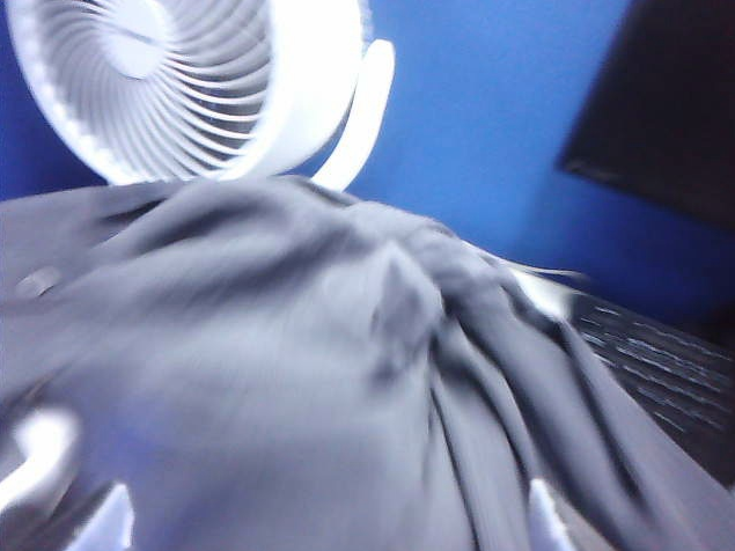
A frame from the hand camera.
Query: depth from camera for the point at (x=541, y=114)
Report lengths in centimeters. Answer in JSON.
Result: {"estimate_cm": 49.7}
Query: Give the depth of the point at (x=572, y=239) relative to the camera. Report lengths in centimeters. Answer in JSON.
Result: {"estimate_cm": 53.6}
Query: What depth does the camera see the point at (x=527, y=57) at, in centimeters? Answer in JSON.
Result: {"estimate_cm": 48.0}
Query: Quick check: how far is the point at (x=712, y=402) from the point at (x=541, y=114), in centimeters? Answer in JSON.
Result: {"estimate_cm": 28.6}
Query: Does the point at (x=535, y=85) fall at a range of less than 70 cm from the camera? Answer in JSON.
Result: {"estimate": true}
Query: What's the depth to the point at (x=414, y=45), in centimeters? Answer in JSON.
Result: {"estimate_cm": 50.7}
